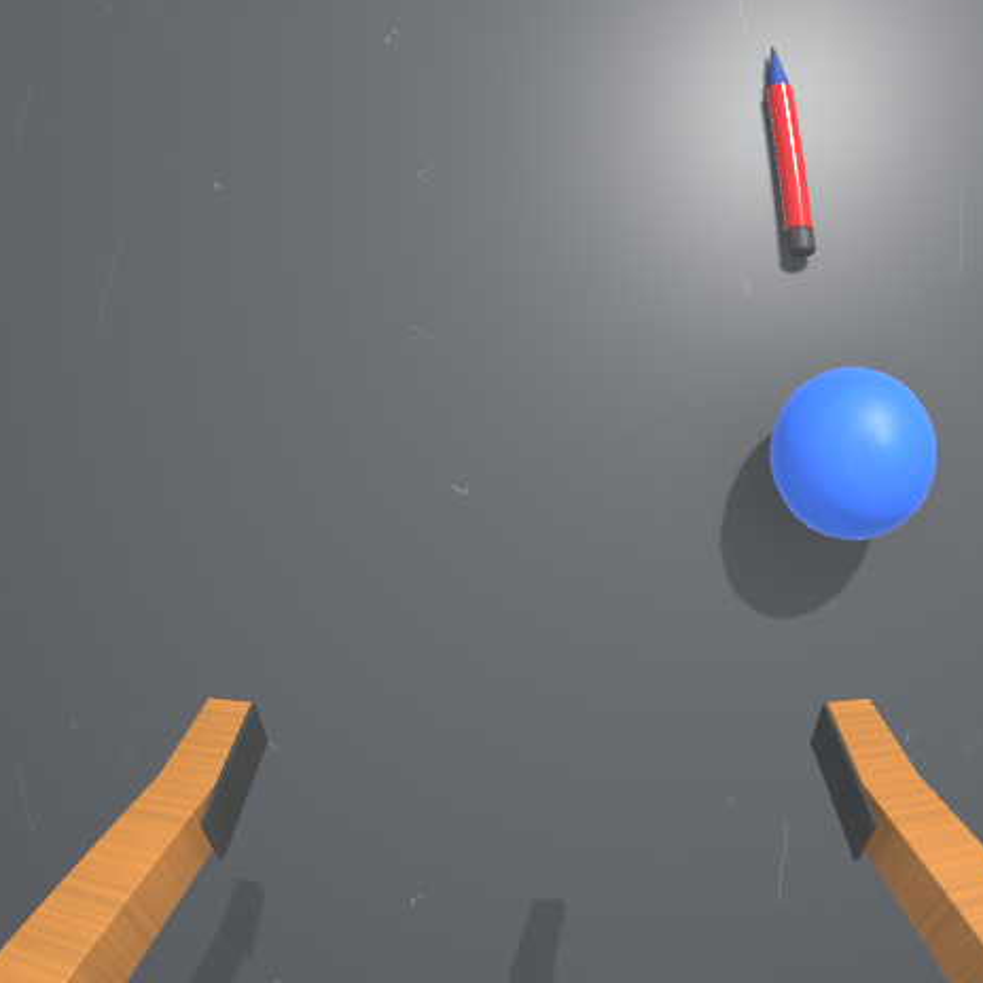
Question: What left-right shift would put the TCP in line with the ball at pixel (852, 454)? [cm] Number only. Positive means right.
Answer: +9.1

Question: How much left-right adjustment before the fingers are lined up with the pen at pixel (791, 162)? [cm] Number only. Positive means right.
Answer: +9.5

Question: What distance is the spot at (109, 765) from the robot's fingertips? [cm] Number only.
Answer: 26.6

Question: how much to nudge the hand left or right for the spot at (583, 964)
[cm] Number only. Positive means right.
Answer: +2.0

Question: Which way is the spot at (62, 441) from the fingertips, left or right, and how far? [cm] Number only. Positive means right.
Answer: -21.4

